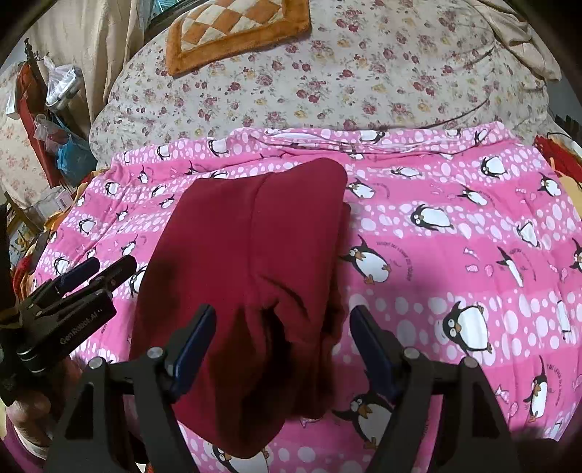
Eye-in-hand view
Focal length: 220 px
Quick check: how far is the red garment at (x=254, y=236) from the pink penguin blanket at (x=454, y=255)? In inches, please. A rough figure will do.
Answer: Between the red garment at (x=254, y=236) and the pink penguin blanket at (x=454, y=255), the distance is 8in.
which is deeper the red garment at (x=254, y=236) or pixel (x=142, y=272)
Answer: From the camera's viewpoint, the farther of the red garment at (x=254, y=236) and pixel (x=142, y=272) is pixel (x=142, y=272).
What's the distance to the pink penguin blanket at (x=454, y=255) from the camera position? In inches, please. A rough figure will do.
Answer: The distance from the camera to the pink penguin blanket at (x=454, y=255) is 7in.
